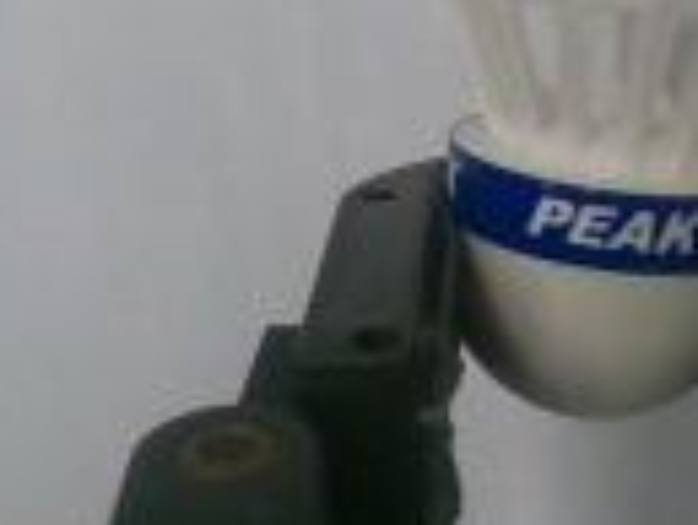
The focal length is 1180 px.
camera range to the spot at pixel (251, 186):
16.5 centimeters
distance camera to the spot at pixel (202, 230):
16.6 centimeters
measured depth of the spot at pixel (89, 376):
16.9 centimeters
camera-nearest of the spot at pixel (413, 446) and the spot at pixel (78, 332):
the spot at pixel (413, 446)
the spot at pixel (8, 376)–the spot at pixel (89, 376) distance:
1.1 centimeters
